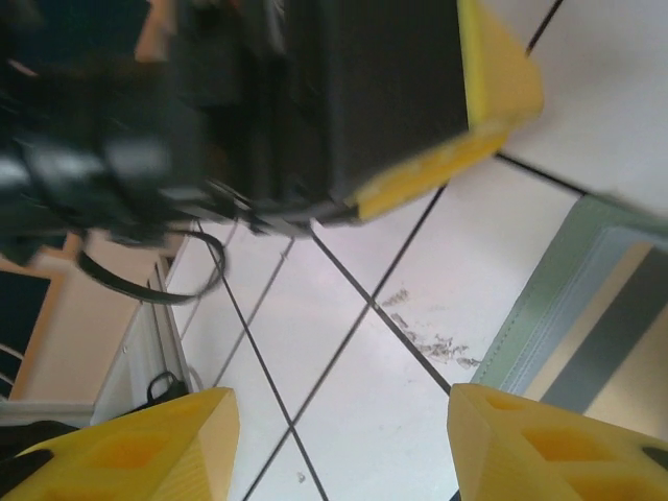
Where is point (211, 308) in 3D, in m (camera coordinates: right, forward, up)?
(-0.118, 0.399, -0.052)

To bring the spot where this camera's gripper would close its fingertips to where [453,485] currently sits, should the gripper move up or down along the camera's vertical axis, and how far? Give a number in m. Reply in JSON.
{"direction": "down", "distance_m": 0.064}

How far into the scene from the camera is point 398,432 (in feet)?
0.663

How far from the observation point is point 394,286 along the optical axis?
0.226 meters

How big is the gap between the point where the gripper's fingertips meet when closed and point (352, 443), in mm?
147

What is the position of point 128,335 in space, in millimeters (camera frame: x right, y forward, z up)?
(-289, 578, -114)

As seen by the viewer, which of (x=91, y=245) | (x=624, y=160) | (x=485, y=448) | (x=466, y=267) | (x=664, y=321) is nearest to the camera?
(x=485, y=448)

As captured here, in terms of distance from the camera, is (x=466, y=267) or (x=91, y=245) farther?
(x=91, y=245)

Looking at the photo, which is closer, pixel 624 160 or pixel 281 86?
pixel 281 86

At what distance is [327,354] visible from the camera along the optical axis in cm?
25.5

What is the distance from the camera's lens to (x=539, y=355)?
0.486ft

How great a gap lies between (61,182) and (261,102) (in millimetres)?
68

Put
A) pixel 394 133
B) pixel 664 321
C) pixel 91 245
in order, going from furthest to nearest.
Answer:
pixel 91 245 > pixel 664 321 > pixel 394 133

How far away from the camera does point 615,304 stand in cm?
13.5

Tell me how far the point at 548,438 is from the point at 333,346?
188 millimetres

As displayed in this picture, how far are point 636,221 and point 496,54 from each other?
86mm

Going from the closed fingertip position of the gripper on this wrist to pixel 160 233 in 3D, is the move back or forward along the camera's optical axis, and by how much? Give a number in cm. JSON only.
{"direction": "forward", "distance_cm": 5.1}

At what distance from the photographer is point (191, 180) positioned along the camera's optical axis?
0.309 feet

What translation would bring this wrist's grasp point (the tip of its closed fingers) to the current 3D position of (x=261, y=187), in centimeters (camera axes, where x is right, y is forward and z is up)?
(-2.1, 1.3, 5.2)

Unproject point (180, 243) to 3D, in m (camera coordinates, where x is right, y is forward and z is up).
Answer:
(-0.200, 0.537, 0.015)

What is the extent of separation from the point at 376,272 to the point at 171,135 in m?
0.161

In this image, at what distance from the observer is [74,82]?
4.83 inches

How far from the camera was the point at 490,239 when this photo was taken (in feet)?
0.616

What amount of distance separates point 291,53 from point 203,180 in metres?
0.042

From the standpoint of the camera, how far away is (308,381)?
263 mm

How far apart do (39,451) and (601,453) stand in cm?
8.8
